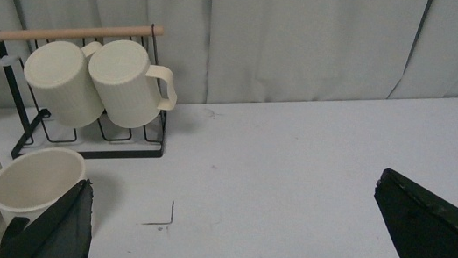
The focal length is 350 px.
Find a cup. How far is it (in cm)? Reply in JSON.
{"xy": [123, 72], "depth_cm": 41.8}
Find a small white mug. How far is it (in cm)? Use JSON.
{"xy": [38, 177], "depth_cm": 40.5}
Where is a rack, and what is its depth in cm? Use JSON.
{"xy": [107, 146], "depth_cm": 53.0}
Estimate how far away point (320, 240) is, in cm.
38.4
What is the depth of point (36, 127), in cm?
56.7
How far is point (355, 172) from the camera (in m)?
0.477
